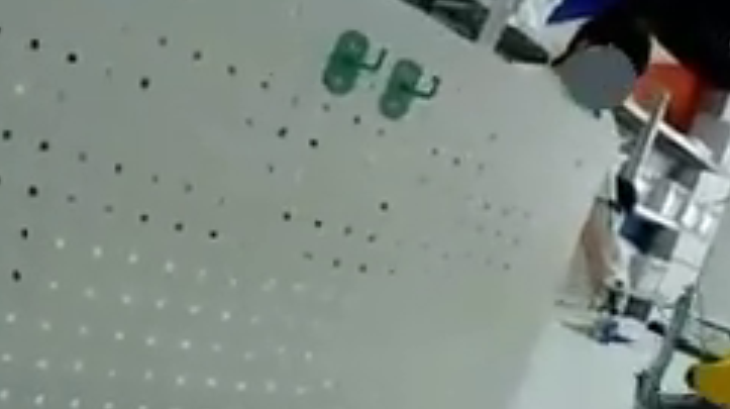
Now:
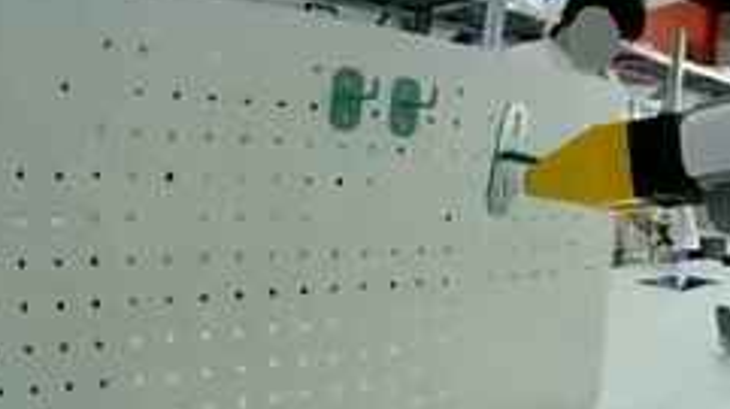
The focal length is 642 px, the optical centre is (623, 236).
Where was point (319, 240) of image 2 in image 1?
[276, 196]
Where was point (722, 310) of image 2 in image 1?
[643, 376]
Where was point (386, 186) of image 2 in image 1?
[358, 161]
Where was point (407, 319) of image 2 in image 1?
[340, 302]
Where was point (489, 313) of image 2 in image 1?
[422, 319]
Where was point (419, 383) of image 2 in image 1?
[334, 370]
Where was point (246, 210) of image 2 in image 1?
[213, 143]
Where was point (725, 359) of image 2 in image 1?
out of view
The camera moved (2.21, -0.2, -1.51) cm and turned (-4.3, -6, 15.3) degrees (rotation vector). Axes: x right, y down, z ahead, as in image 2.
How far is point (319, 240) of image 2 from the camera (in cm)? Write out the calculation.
Same point in image 1: (276, 196)
Lens distortion: too large to triangulate
Depth by eye ≈ 41.9 cm
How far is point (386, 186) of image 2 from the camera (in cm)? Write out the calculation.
Same point in image 1: (358, 161)
Lens distortion: too large to triangulate
Depth by eye ≈ 45.8 cm
